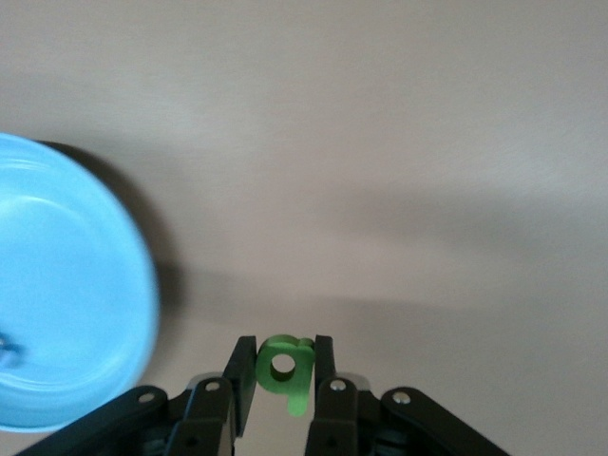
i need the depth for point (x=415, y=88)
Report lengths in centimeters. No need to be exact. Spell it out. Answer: Twenty-two centimetres
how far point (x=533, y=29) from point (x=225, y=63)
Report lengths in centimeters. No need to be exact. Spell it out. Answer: Eighteen centimetres
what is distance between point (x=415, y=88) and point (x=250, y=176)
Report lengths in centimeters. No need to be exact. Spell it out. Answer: Eleven centimetres
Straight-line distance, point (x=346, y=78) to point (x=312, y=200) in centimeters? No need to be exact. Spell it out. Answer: Eight centimetres
